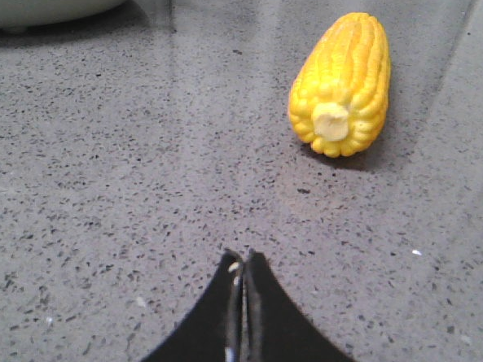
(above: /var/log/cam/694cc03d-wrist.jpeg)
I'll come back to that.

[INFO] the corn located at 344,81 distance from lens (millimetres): 191
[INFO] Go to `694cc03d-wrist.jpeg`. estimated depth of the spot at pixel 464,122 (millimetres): 261
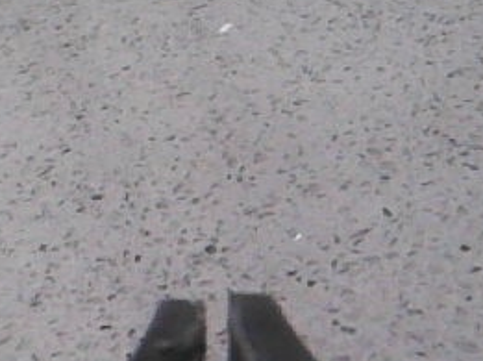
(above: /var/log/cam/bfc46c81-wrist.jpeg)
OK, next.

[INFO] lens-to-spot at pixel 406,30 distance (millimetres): 257
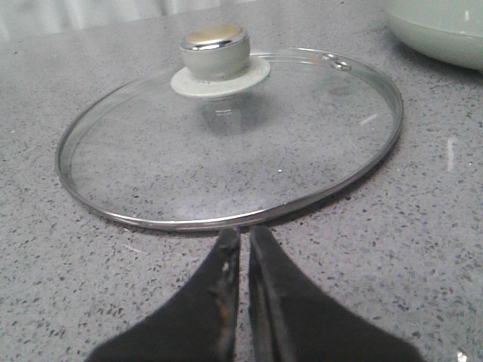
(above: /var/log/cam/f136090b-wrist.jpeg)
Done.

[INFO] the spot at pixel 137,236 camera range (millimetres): 196
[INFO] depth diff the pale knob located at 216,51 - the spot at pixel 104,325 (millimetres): 78
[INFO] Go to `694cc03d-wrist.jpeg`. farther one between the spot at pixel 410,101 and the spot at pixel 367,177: spot at pixel 410,101
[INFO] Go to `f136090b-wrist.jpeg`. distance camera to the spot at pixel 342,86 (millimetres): 302
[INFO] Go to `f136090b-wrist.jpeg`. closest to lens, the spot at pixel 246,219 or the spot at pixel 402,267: spot at pixel 402,267
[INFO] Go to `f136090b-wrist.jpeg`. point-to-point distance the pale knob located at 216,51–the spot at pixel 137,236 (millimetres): 122
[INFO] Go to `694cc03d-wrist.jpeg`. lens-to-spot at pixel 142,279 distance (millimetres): 151
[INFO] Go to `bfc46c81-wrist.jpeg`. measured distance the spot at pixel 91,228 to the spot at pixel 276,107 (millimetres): 60
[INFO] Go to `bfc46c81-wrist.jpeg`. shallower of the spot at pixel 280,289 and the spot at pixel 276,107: spot at pixel 280,289
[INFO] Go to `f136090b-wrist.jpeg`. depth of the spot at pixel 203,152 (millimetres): 253
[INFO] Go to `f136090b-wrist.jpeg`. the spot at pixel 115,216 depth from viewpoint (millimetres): 208
